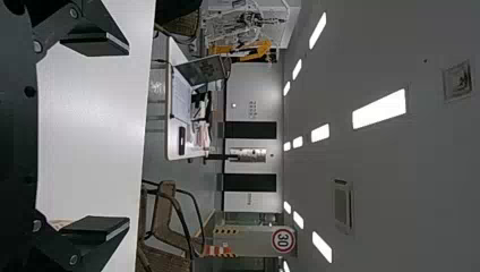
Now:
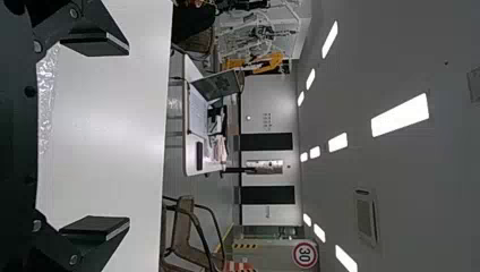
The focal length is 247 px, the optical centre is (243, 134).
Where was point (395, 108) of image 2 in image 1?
[376, 102]
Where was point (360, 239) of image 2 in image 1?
[336, 226]
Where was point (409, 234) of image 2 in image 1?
[380, 221]
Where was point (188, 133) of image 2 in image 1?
[171, 117]
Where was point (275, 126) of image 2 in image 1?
[260, 114]
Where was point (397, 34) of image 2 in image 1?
[383, 29]
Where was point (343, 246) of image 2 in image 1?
[320, 233]
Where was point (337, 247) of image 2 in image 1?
[315, 234]
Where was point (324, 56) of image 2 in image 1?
[311, 47]
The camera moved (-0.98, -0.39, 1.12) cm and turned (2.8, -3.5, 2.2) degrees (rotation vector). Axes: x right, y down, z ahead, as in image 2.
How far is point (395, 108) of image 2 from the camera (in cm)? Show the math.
In image 1: (376, 102)
Lens distortion: small
Corrected for the turn = (376, 102) rotated by (-2.8, 3.5, -2.2) degrees = (394, 108)
Disparity in x = 394 - 395 = -1 px, too small to triangulate
Estimated depth ≈ 299.2 cm
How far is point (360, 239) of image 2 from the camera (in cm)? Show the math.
In image 1: (336, 226)
Lens distortion: small
Corrected for the turn = (336, 226) rotated by (-2.8, 3.5, -2.2) degrees = (360, 239)
Disparity in x = 360 - 360 = 0 px, too small to triangulate
Estimated depth ≈ 413.4 cm
